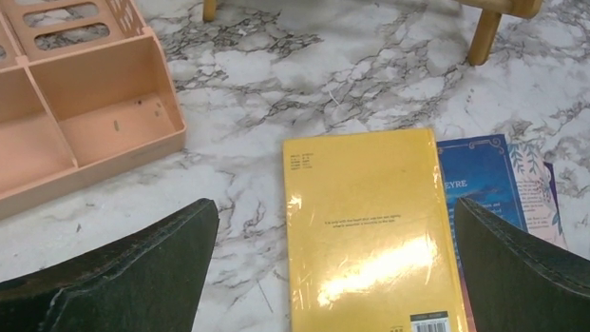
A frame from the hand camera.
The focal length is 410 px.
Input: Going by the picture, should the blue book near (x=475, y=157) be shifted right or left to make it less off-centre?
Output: left
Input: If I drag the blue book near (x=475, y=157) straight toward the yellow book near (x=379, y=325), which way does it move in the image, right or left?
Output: left
